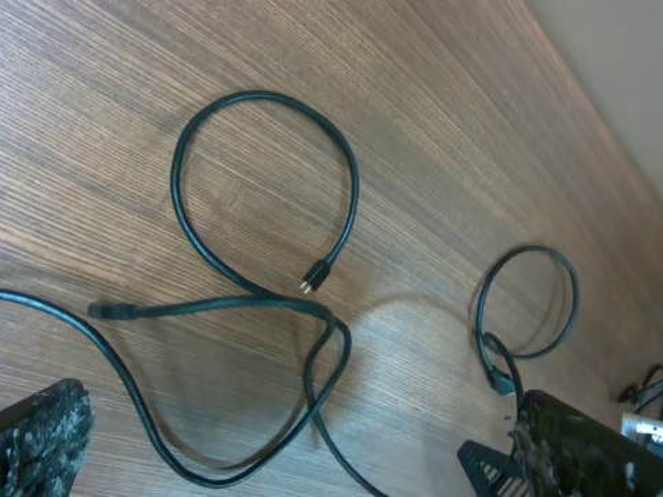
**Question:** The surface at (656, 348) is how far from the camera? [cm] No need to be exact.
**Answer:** 69 cm, roughly.

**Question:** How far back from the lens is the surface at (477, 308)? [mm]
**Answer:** The surface at (477, 308) sits about 446 mm away.

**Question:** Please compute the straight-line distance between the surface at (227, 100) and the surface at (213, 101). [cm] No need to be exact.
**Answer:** Approximately 1 cm.

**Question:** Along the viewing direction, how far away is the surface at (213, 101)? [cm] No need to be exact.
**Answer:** Close to 28 cm.

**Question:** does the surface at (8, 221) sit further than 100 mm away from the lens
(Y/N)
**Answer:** Y

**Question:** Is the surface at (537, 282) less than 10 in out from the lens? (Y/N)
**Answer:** N

